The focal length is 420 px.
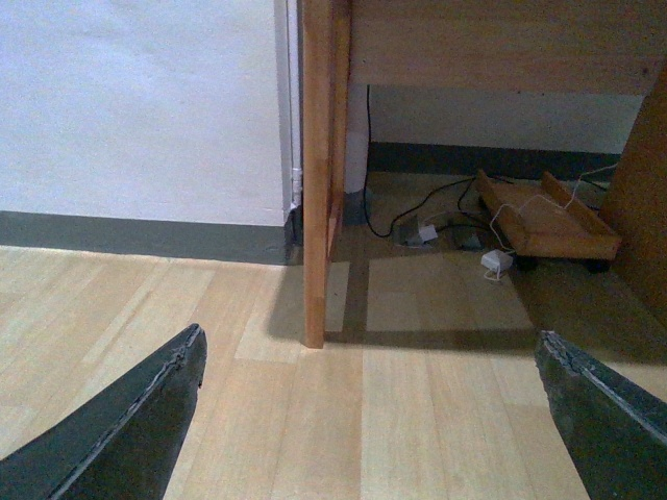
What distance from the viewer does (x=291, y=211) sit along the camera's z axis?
42.32 inches

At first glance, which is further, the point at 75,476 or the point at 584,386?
the point at 584,386

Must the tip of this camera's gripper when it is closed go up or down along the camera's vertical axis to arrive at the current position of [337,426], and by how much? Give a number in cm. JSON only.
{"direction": "down", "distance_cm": 25.3}

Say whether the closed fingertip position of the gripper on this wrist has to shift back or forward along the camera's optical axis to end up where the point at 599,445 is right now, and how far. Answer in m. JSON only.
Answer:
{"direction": "back", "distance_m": 0.022}

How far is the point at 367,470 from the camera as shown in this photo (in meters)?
0.604

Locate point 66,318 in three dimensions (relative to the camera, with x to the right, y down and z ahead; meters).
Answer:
(-0.567, 0.133, 0.876)

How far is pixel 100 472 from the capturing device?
6.3 cm

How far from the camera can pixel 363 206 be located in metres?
1.242

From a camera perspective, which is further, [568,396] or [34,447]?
[568,396]

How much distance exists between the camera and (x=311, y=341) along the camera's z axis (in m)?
0.780

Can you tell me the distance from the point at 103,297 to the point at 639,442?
104.4cm

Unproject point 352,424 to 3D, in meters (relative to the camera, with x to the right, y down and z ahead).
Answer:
(0.032, 0.273, 0.670)

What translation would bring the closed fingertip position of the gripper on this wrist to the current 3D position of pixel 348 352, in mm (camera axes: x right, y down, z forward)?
(21, 167, 707)

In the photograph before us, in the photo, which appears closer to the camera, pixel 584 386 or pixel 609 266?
pixel 584 386

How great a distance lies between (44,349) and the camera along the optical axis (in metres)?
0.799

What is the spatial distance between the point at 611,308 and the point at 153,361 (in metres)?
1.087

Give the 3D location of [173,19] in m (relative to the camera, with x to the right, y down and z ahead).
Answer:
(-0.318, -0.472, 0.822)

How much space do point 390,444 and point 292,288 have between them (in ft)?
1.457

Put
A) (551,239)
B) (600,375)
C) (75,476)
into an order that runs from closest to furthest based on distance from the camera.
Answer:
(75,476) → (600,375) → (551,239)

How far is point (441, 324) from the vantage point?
0.885 m

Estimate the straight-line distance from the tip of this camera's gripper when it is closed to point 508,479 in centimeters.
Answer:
62.2

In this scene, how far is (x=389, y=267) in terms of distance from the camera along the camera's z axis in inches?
41.88

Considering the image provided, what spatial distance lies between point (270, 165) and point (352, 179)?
302 millimetres

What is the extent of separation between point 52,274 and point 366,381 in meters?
0.815

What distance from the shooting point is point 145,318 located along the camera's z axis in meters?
0.880

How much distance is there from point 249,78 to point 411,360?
2.200ft

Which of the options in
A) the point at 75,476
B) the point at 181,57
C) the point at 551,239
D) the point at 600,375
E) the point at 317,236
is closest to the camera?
the point at 75,476
